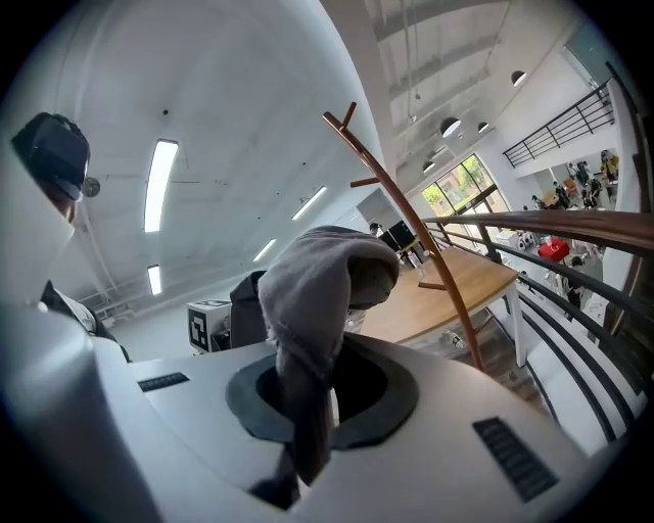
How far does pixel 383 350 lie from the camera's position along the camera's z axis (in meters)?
0.073

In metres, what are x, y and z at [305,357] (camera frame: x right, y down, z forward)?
(-0.011, 0.048, 0.067)

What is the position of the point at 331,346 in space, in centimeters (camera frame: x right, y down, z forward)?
(0.2, 4.5, 7.3)

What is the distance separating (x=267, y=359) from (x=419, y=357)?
0.076 metres

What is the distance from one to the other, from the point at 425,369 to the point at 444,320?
2.298 ft

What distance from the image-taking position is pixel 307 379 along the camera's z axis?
64 millimetres

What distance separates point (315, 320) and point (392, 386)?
4.6cm

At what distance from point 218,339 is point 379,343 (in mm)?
201

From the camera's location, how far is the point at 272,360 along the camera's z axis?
0.213ft

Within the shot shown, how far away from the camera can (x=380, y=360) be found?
66mm

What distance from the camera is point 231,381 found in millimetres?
49

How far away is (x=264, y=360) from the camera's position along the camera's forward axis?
64 millimetres

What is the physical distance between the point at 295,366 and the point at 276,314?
27mm

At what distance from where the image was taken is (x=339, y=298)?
0.078 m

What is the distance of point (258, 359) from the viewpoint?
0.214ft

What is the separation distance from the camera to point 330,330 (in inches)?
2.91

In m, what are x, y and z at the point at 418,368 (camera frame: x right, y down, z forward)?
(0.043, 0.051, 0.057)
